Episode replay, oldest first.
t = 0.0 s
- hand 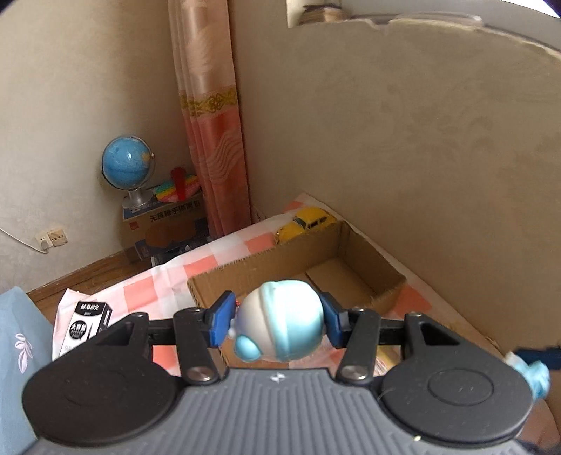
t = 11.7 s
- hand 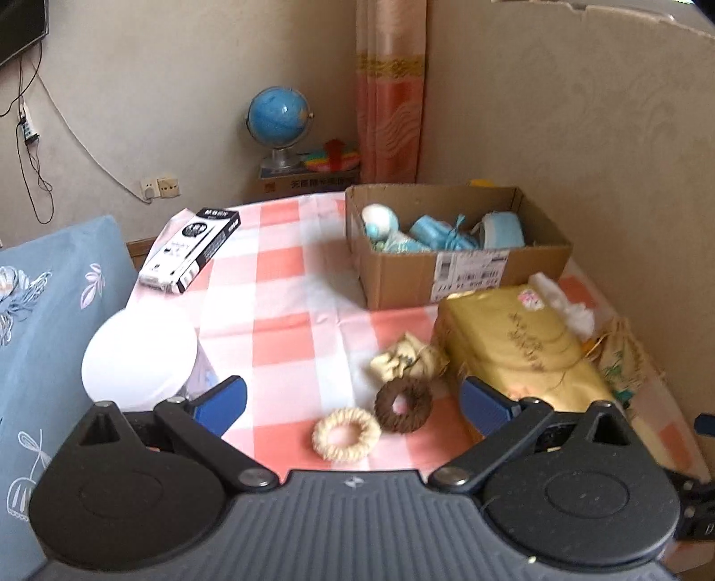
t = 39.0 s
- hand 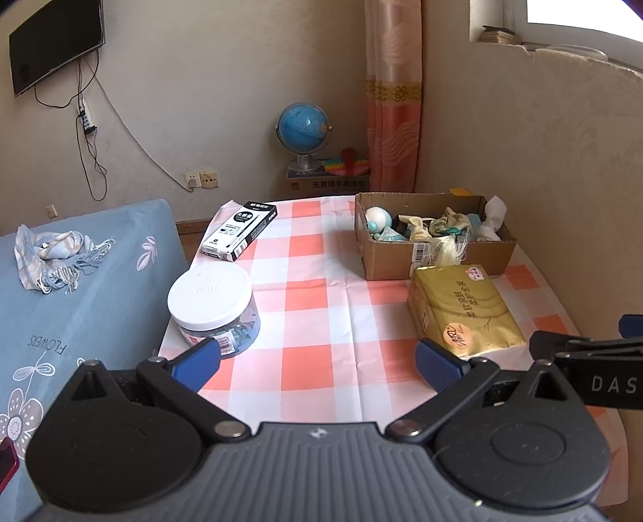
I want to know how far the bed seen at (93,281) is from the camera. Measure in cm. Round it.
about 56 cm
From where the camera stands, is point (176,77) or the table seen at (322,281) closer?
the table seen at (322,281)
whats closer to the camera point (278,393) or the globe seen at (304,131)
point (278,393)
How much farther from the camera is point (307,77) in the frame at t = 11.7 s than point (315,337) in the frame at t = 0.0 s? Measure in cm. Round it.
88 cm
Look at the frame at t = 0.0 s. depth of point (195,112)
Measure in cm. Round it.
about 65 cm
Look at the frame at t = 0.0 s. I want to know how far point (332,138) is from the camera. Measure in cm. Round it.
about 44 cm
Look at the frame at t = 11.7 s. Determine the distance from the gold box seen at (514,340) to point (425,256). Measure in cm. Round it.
about 10 cm
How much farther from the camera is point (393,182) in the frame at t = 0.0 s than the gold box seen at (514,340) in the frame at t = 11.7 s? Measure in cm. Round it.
14 cm
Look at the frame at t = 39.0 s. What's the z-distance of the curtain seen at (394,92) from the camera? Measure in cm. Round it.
about 78 cm
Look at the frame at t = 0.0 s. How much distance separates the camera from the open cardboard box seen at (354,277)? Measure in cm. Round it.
about 37 cm
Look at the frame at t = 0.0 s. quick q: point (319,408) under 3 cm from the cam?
nope
